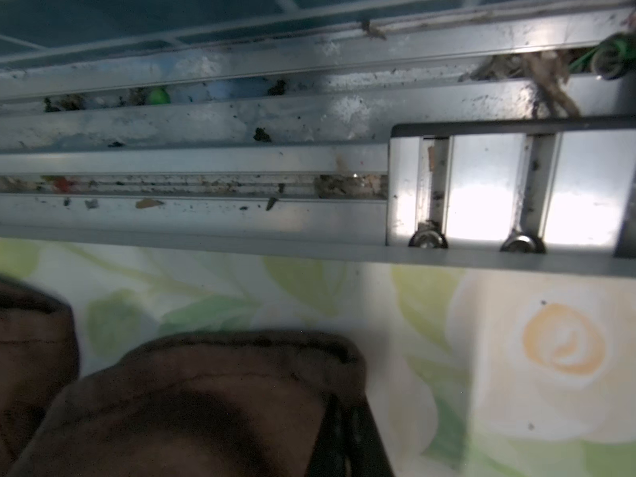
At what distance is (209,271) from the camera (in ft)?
0.333

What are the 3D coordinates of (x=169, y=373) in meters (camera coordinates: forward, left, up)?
(0.105, 0.055, -0.048)

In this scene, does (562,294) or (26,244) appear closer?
(562,294)

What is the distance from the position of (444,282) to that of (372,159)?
0.147 ft

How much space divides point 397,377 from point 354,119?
0.098 m

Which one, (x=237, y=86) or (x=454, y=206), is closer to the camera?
(x=454, y=206)

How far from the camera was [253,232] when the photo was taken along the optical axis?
11.1 centimetres

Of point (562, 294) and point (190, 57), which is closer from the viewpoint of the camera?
point (562, 294)

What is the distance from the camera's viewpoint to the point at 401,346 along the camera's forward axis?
0.084 metres

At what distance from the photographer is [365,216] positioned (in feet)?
0.316

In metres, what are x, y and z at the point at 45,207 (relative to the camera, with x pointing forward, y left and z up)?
(0.146, 0.131, 0.014)

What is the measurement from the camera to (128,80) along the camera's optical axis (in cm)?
15.2

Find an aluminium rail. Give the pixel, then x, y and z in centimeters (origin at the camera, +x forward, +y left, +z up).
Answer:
(163,215), at (12.4, 6.6, 0.9)

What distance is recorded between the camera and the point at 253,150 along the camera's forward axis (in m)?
0.107

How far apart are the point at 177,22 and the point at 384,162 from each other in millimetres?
96

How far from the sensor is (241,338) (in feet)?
0.336

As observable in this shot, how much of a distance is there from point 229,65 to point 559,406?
17.7 centimetres

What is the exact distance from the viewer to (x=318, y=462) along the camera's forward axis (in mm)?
62

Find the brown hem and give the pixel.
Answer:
[187,404]
